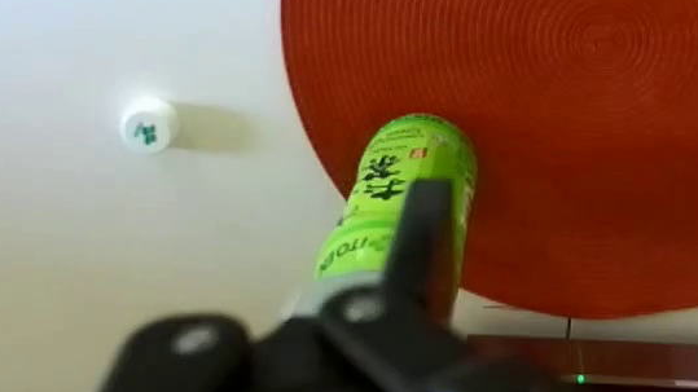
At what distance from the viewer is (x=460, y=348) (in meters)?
0.105

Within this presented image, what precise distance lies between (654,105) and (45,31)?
0.360 metres

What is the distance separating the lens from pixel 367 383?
0.110m

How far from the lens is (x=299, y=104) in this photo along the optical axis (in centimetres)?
58.3

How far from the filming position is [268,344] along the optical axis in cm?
12.3

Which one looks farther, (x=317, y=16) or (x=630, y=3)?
(x=317, y=16)

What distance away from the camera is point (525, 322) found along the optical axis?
2.015 feet

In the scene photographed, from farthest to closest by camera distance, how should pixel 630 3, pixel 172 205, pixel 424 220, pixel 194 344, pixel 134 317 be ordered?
pixel 134 317
pixel 172 205
pixel 630 3
pixel 424 220
pixel 194 344

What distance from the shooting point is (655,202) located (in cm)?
56.2

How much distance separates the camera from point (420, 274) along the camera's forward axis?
0.419ft

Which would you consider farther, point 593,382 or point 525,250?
point 525,250

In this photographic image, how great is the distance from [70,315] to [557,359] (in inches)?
12.77

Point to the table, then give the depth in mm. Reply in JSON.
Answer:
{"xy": [25, 289], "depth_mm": 679}

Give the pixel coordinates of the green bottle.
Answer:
(381, 197)

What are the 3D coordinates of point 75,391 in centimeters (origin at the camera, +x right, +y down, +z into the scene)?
(-18.0, 13.0, 70.9)

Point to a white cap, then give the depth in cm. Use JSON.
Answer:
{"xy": [148, 126], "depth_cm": 59.5}

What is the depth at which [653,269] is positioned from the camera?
1.903 ft

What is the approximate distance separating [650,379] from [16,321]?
417mm

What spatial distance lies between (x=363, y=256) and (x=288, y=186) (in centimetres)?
18.7

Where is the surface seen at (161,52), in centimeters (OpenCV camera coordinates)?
(-10.8, -8.6, 58.7)
